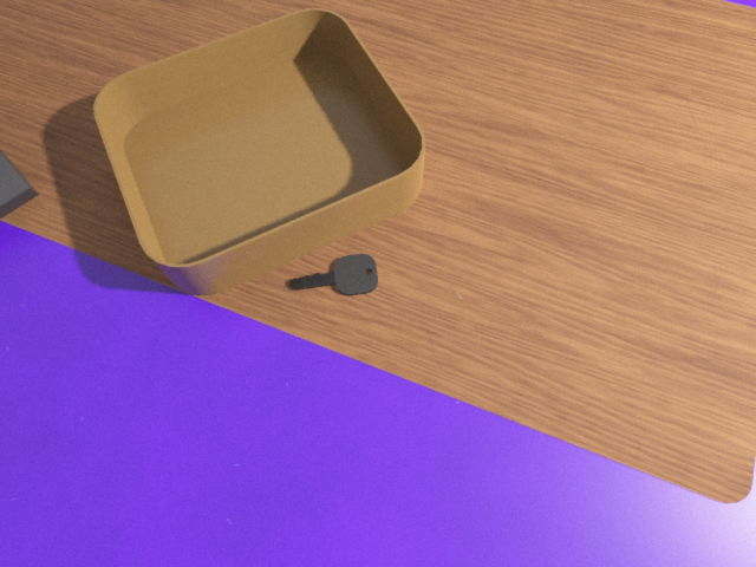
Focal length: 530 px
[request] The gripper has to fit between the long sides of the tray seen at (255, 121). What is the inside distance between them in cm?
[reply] 14
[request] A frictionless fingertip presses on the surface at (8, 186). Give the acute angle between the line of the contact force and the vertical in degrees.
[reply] 29
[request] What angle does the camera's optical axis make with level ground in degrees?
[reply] 66
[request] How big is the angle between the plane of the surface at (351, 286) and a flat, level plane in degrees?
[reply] 1
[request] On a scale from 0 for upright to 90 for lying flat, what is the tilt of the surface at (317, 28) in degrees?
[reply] 0
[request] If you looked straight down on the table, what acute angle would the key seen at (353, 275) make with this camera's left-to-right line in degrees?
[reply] 8
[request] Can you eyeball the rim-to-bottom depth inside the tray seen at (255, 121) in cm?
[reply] 3
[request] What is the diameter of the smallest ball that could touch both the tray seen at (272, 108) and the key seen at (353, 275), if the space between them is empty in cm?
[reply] 1
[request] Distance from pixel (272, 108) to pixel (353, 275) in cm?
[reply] 14
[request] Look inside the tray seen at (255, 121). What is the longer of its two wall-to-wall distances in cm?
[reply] 16
